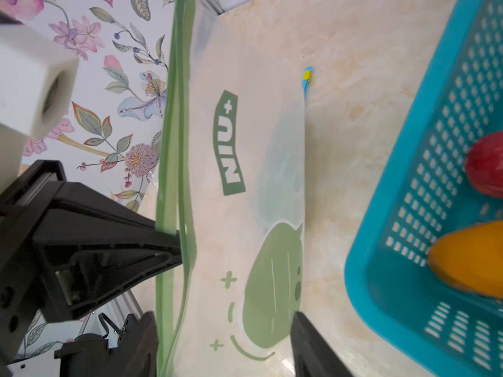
From the camera's view, which way, left or right, would the smooth yellow-orange mango at pixel column 501, row 259 need to slide to meet the gripper?
Left.

If a hook dragged the smooth yellow-orange mango at pixel column 501, row 259 horizontally until it reached the nearer side edge of the picture, would it move left or right?
Right.

